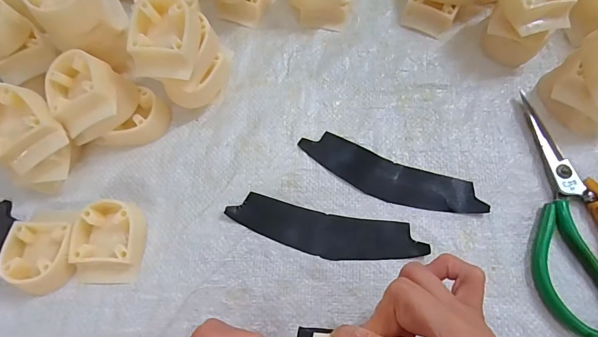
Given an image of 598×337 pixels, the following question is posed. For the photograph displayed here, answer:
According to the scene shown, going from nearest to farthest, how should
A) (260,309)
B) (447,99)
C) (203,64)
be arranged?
(260,309), (203,64), (447,99)

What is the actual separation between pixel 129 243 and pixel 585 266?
337 mm

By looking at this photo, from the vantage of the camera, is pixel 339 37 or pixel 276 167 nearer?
pixel 276 167

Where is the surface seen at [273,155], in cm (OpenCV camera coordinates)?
(-2.2, -1.1, 30.8)

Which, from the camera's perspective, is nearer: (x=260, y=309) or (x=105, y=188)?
(x=260, y=309)

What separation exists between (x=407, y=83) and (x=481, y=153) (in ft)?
0.29

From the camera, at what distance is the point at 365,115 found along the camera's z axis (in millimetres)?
324

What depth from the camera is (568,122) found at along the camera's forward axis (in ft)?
1.02

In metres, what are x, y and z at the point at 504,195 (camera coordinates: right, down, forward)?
(0.166, 0.022, 0.295)

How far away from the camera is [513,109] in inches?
12.67

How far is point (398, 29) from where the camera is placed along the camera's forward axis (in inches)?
14.02

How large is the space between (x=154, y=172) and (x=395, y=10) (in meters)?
0.28

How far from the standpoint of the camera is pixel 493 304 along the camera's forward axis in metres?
0.27

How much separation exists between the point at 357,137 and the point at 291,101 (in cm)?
6.7

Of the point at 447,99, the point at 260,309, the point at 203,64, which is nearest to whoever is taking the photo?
the point at 260,309

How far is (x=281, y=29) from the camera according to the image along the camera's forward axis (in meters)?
0.37

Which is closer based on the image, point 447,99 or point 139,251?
point 139,251

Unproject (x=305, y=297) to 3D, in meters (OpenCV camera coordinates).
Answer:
(0.005, 0.096, 0.270)

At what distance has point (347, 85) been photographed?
33.6 centimetres

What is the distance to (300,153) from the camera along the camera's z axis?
311mm

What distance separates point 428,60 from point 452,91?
0.04 meters

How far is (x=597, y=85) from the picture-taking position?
0.911 ft

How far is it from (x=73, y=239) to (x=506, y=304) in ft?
1.06
